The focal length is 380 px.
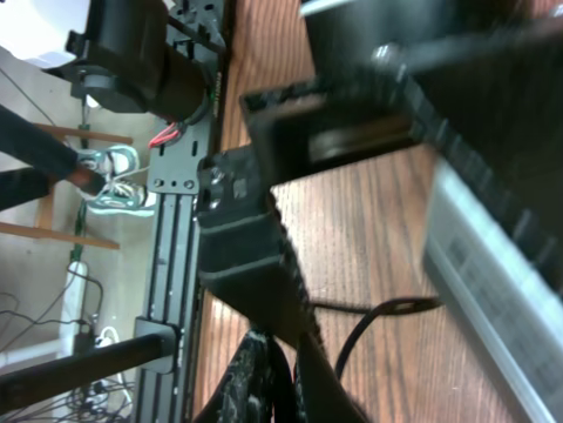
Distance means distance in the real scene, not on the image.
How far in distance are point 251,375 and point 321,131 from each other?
50 mm

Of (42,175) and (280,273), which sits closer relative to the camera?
(280,273)

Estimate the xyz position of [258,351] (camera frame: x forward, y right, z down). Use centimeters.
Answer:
(8.1, -0.5, 3.0)

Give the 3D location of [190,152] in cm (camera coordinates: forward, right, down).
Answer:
(37.7, -8.9, -5.8)

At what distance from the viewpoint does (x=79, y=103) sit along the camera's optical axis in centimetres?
166.6

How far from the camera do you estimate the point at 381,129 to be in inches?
3.28

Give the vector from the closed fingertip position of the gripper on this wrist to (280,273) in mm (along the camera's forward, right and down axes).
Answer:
(-7, -3, -20)

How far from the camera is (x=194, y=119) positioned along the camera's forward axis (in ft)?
1.213

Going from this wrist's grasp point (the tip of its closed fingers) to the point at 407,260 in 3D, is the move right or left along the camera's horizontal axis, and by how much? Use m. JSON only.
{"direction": "right", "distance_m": 0.101}

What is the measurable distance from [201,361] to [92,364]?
4.25 inches

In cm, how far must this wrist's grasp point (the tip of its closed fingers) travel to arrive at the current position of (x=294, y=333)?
1.3

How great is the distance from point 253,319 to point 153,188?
32.4 centimetres

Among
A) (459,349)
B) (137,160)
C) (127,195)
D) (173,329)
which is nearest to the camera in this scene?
(459,349)

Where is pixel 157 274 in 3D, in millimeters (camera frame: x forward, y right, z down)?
(384, -123, 63)

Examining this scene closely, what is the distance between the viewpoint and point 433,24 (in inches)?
3.01

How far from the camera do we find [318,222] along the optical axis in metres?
0.344

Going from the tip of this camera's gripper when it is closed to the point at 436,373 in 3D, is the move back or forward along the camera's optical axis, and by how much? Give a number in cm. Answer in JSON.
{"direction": "forward", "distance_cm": 19.8}

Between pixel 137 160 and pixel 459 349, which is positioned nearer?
pixel 459 349

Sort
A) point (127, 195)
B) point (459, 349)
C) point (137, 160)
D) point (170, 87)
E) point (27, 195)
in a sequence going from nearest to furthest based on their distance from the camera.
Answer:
point (459, 349) < point (170, 87) < point (27, 195) < point (127, 195) < point (137, 160)

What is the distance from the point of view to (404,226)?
1.030 feet

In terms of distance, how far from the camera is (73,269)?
1.595m

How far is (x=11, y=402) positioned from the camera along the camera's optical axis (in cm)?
24.1

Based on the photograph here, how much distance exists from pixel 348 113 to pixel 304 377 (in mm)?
53

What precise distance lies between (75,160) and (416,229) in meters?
1.184

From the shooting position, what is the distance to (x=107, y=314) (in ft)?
4.987

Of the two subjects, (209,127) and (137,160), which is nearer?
(209,127)

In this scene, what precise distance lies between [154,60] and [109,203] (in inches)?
46.29
